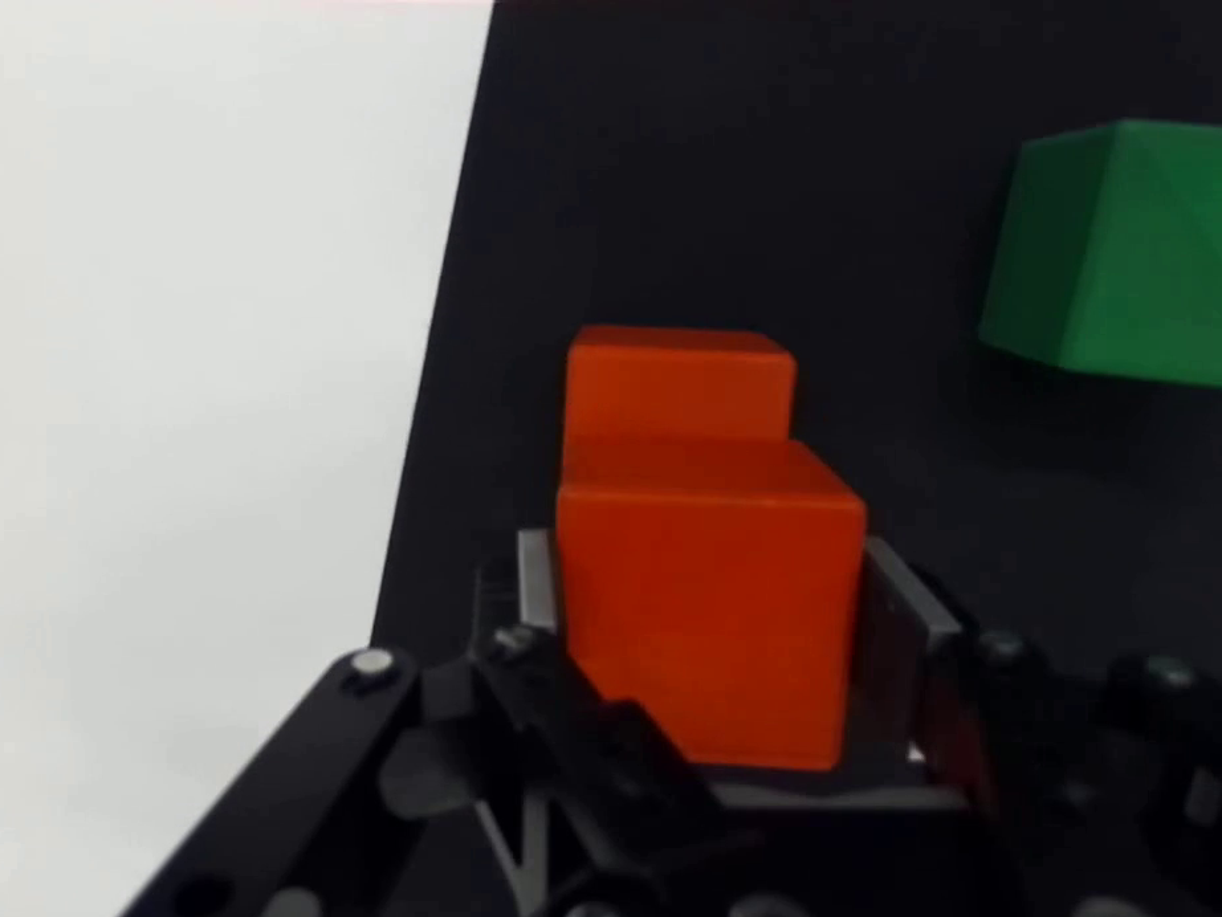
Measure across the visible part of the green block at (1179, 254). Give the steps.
True size ≈ 5.0 cm
Endpoints: (1165, 382), (1195, 125)
Size in the image = sqrt((1195 - 1165)^2 + (382 - 125)^2) = 259 px
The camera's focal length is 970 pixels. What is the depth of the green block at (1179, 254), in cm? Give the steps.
Distance from the camera = focal length * true size / size in the image = 970 * 5.0 / 259 = 18.7 cm
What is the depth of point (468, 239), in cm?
26.5
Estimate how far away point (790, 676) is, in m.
0.169
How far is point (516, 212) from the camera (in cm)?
26.2
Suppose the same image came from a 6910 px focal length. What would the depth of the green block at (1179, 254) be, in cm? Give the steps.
Distance from the camera = focal length * true size / size in the image = 6910 * 5.0 / 259 = 133.4 cm
